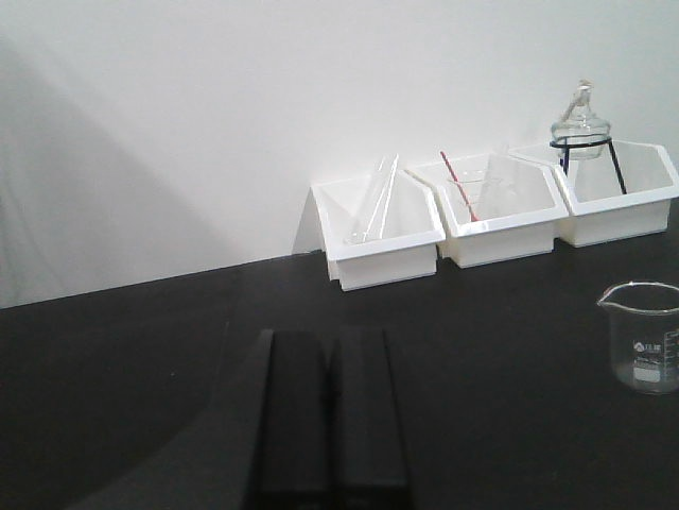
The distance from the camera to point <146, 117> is 814 millimetres.
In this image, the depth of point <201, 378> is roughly 543 millimetres.
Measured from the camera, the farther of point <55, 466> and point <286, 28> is point <286, 28>.
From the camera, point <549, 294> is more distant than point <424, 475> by 520 millimetres.
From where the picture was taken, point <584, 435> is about 378 millimetres away.
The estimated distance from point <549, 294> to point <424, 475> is 571 millimetres.
